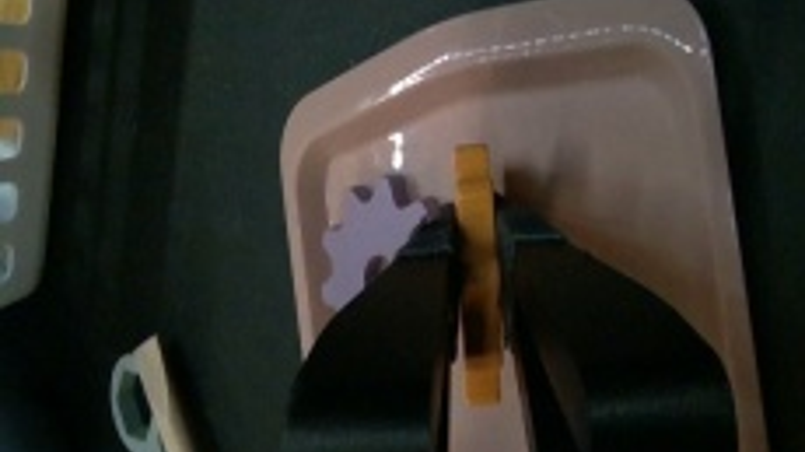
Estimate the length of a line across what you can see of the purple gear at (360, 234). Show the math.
True size ≈ 4.1 cm
Opposite edges: (329, 270), (407, 184)
Size in the image = √((407 − 329)² + (270 − 184)²) = 116 px
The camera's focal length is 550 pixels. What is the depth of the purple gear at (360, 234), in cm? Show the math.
Distance = focal length × true size / size in the image = 550 × 4.1 / 116 = 19.4 cm
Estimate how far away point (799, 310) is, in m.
0.134
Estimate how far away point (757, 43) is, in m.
0.137
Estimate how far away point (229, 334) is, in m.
0.246
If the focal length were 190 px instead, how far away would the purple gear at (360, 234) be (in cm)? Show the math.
Distance = focal length × true size / size in the image = 190 × 4.1 / 116 = 6.7 cm
